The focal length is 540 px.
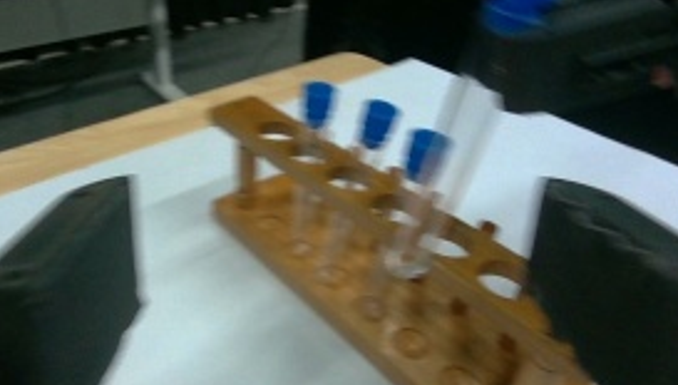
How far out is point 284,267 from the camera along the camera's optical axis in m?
0.321

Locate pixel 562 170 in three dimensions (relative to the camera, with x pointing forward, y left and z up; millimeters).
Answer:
(468, -184, 18)

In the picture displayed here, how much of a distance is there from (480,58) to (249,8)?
8.588ft

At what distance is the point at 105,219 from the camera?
77 mm

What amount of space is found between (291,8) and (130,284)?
2.887m

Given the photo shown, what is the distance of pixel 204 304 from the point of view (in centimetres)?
30.6

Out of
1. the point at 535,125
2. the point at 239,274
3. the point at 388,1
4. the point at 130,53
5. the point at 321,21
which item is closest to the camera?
the point at 239,274

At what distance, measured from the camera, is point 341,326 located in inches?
11.61

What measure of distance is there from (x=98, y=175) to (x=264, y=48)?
6.706 ft

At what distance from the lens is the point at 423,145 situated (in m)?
0.230

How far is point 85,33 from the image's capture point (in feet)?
5.377

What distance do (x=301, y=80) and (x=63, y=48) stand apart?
1.850 meters

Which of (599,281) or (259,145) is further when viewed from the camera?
(259,145)

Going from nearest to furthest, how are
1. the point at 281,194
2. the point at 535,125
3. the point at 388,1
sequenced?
the point at 281,194, the point at 535,125, the point at 388,1

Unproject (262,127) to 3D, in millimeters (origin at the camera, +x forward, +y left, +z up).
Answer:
(311, 45, 37)

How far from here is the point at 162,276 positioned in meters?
0.321

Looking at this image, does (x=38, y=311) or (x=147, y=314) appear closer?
(x=38, y=311)

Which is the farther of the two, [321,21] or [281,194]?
[321,21]

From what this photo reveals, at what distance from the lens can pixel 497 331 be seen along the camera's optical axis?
296 mm

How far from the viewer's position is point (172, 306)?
30.2cm

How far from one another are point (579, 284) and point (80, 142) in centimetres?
47.9

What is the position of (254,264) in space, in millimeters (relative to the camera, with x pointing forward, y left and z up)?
(338, 54, -46)

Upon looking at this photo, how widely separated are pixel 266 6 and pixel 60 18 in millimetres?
1273
